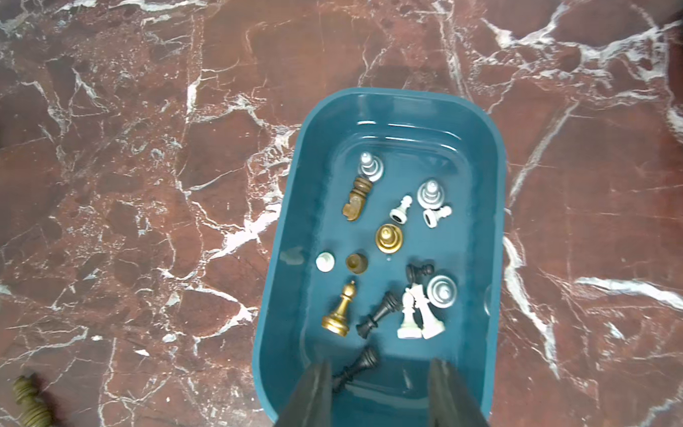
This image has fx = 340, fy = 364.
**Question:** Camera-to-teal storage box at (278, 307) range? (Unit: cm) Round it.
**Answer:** I'd say 28 cm.

